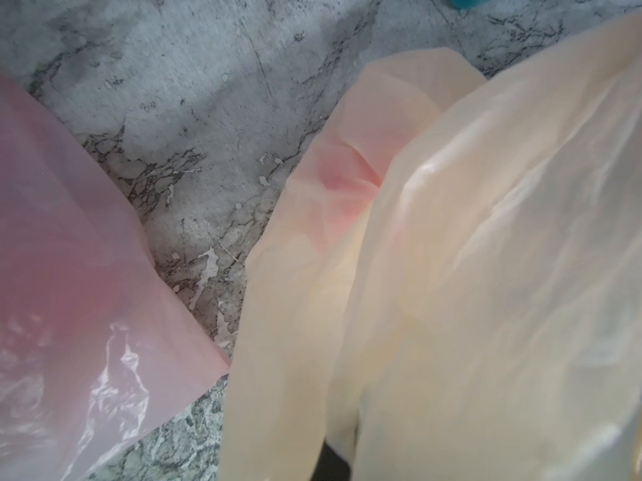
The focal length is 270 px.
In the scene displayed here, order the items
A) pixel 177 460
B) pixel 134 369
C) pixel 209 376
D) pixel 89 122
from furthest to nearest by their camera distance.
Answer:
pixel 177 460 > pixel 89 122 > pixel 209 376 > pixel 134 369

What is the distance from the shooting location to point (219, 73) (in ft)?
0.672

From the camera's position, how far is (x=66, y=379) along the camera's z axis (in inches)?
5.65

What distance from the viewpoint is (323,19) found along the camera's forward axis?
0.674ft

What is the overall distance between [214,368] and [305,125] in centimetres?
17.4

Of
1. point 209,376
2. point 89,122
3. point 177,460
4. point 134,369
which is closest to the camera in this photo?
point 134,369

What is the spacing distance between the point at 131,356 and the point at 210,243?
0.270ft

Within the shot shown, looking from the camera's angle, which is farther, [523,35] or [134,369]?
[523,35]

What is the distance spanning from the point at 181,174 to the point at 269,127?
2.82 inches

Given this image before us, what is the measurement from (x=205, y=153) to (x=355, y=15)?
15.0cm

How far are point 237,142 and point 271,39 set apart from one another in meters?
0.075

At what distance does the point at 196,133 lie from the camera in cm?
20.7

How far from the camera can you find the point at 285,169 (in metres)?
0.211

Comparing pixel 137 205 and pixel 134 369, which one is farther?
pixel 137 205

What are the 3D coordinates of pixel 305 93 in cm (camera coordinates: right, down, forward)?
(-1.0, -10.4, 20.8)

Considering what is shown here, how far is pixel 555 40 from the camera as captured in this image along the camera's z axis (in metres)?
0.215

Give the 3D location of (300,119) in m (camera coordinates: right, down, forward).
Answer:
(-0.014, -0.086, 0.210)

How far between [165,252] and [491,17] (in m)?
0.312

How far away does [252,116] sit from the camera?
0.682 feet

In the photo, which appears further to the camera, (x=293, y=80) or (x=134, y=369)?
(x=293, y=80)

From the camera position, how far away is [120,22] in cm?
20.0

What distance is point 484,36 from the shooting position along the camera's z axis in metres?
0.212

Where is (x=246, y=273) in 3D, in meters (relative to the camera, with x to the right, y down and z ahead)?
(-0.056, 0.025, 0.216)
